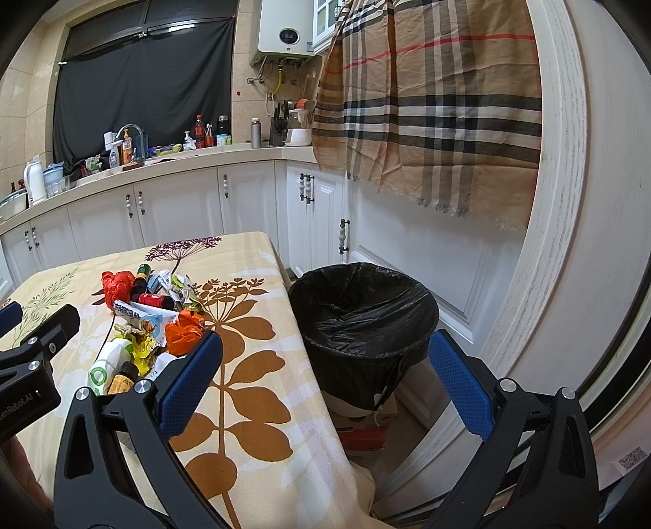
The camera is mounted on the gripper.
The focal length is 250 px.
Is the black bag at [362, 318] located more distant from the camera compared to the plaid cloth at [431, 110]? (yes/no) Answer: yes
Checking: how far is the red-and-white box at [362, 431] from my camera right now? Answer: 50.3 centimetres
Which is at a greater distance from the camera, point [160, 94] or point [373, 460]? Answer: point [160, 94]
